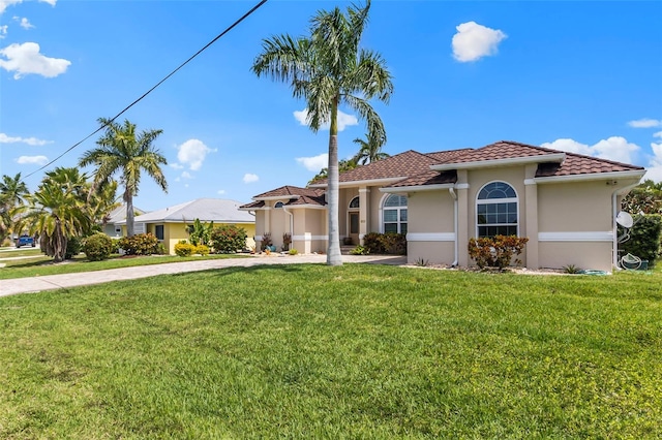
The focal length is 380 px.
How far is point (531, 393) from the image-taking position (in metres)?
4.12

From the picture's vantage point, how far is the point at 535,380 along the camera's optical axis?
173 inches

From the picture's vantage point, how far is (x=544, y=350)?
5160 mm

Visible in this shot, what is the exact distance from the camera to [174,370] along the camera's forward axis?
205 inches

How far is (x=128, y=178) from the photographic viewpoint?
27672 millimetres

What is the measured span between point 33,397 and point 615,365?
7054 millimetres

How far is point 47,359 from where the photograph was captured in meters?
5.87

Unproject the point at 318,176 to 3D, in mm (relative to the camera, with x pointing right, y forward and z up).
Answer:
(-1414, 41656, 4808)

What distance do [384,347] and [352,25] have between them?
11639 millimetres

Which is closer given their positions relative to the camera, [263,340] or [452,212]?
[263,340]

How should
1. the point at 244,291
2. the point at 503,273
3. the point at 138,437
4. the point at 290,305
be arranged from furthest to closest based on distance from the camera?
the point at 503,273 > the point at 244,291 > the point at 290,305 > the point at 138,437

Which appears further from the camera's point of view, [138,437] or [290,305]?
[290,305]

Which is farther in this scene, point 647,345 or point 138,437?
point 647,345

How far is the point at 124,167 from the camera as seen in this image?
2861 centimetres

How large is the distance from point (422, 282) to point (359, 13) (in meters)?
9.54

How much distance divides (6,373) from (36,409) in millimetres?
1732

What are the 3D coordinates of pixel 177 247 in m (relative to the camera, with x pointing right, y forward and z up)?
(-9.96, 24.70, -1.78)

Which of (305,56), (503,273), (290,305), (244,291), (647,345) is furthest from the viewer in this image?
(305,56)

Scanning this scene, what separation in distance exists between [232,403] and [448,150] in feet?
75.0

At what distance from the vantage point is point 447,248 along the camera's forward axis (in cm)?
1465

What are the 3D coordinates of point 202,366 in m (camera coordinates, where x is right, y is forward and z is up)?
(-1.79, 5.29, -2.03)

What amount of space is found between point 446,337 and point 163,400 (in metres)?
4.00

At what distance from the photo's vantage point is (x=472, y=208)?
46.1 feet
